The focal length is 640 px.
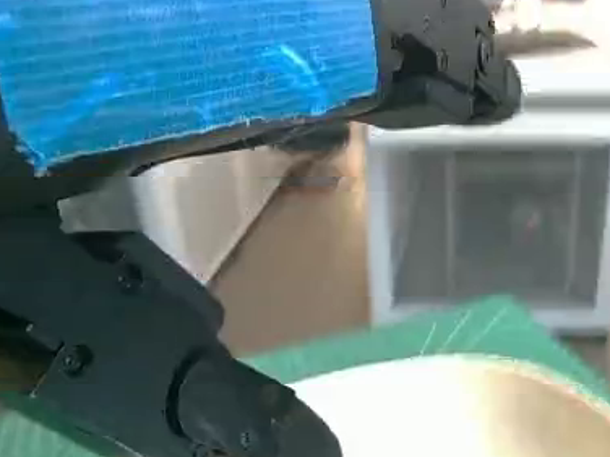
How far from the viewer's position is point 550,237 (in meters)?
1.546

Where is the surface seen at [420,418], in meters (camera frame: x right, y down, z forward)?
(0.058, 0.095, 0.312)

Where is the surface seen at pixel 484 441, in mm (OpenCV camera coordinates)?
(89, 106, 307)

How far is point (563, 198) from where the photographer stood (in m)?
1.497

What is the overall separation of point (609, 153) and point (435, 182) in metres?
0.415

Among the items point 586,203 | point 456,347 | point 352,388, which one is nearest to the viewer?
point 352,388

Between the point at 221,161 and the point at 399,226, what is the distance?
2.855 feet

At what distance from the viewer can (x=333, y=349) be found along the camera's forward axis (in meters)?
0.432

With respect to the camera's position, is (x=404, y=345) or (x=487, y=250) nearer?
(x=404, y=345)

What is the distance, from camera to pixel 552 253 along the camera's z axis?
5.124 ft

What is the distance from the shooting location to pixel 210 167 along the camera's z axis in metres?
2.169

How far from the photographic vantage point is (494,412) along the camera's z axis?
1.001ft

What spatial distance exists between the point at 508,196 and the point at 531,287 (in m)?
0.262

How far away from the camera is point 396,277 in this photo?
1.694 metres

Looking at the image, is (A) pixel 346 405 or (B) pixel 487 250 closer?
(A) pixel 346 405

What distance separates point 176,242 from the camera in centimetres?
188.2

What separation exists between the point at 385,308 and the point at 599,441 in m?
1.443

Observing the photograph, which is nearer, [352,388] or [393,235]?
[352,388]

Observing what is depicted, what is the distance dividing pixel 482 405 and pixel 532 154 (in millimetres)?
1283

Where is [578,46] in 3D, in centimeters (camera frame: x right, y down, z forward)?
(54.5, -36.6, 121.5)

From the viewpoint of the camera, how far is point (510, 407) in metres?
0.301

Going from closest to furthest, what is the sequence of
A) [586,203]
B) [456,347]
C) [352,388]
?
[352,388] < [456,347] < [586,203]

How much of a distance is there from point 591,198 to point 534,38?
1.389 ft
